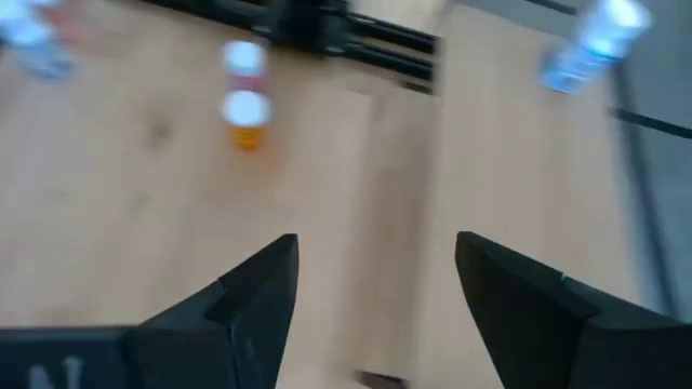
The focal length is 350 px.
Question: in the photo, which way should the gripper shift sideways to get out of the way of the white cap seen at <243, 53>?
A: right
B: left
Answer: A

Question: Consider the white bottle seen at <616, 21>. Is the white cap seen at <243, 53> to its right or its left in the image?
A: right
B: left
Answer: B

Question: Does forward motion of 5.2 inches put the gripper's fingertips on the near side of the point level with the white bottle?
A: Yes
B: No
Answer: A

